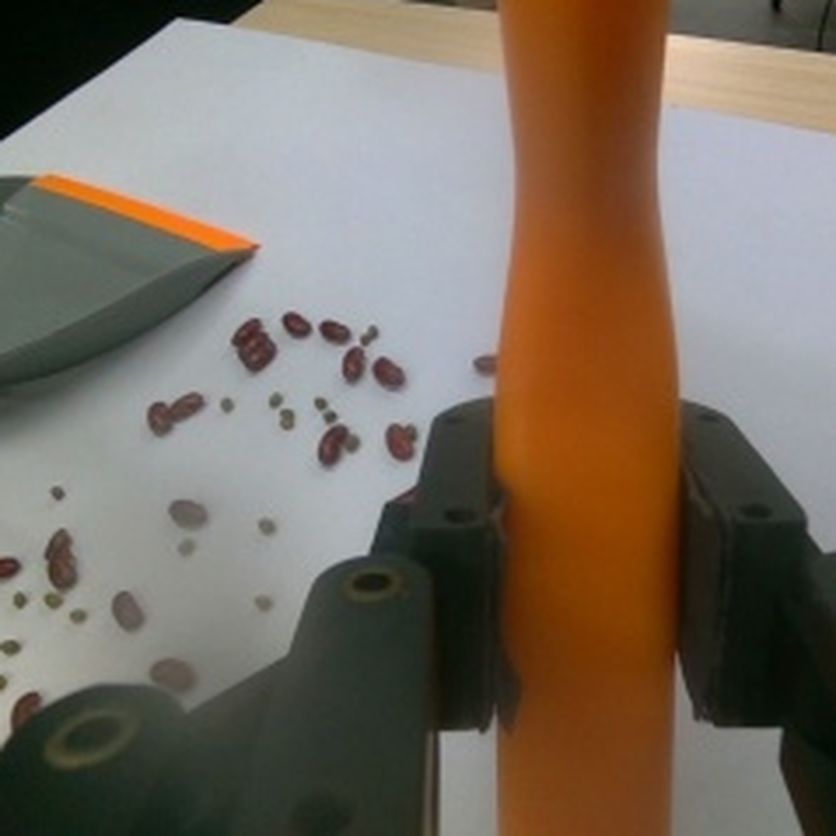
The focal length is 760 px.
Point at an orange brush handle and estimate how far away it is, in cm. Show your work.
Pixel: (585, 369)
Edges: (498, 416), (676, 416)
Apparent size = 676 − 498 = 178 px
Actual size ≈ 2.0 cm
Depth = focal length × actual size ÷ apparent size = 760 × 2.0 ÷ 178 = 8.5 cm
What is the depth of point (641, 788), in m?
0.086
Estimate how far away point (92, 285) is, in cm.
36.4
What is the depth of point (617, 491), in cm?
8.4
